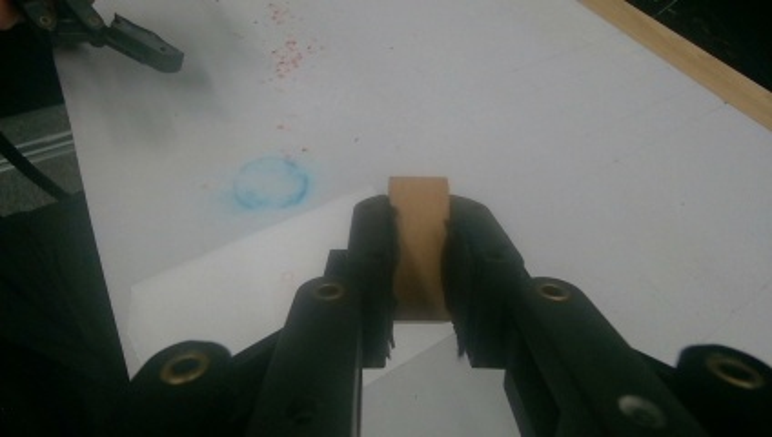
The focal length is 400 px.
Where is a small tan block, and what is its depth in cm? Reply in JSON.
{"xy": [419, 239], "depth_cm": 10.3}
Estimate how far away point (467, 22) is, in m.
0.387
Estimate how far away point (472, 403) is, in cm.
19.5
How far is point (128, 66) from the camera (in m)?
0.314
